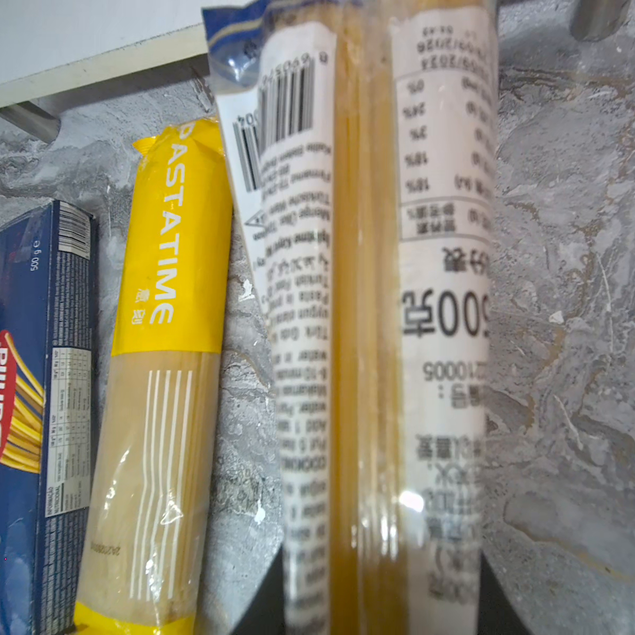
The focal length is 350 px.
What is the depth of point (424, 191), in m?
0.066
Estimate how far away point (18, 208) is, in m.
0.341
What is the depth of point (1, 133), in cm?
38.2
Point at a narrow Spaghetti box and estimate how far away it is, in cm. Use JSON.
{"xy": [36, 433], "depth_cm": 21.9}
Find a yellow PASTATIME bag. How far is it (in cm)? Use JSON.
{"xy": [138, 585], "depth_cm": 18.3}
